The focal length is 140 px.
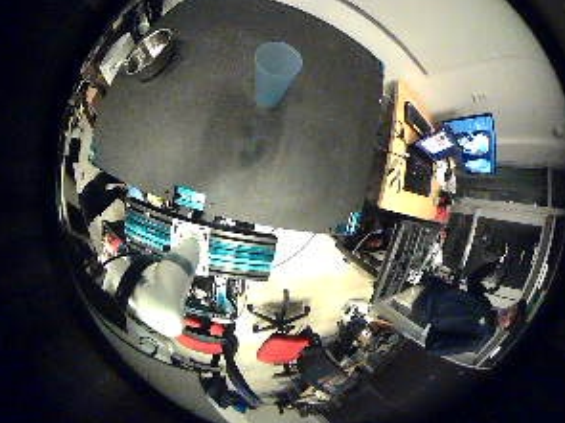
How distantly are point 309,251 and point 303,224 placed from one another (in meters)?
1.114

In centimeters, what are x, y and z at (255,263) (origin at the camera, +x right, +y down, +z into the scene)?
(-10.4, 19.5, 55.2)

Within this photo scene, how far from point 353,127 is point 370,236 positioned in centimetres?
128.0

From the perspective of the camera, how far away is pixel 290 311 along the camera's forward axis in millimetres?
1602

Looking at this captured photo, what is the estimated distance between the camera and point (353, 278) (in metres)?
1.741

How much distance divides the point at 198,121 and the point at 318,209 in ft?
1.451

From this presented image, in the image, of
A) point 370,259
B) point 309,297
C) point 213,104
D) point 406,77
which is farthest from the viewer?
point 309,297

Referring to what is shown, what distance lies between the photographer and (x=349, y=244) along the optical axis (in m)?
1.402

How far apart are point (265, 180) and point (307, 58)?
0.457 metres

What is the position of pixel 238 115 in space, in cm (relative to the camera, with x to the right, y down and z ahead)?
(-13.4, -25.2, 34.2)

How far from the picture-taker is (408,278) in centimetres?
72.7

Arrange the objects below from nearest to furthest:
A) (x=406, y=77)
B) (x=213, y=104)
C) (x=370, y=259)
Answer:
(x=213, y=104) → (x=406, y=77) → (x=370, y=259)

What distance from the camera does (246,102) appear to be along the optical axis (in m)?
0.335

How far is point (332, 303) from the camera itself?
5.737 ft

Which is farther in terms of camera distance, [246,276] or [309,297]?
[309,297]

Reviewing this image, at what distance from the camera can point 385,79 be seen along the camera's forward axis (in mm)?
464

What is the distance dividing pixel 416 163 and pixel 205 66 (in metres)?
1.021

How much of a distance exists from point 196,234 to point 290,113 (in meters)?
0.489

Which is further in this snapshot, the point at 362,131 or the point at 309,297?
the point at 309,297

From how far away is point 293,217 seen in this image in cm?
44.4

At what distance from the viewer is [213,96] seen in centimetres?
31.3

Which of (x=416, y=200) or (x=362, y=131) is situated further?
(x=416, y=200)

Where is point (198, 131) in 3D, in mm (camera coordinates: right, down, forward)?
(-240, -199, 332)
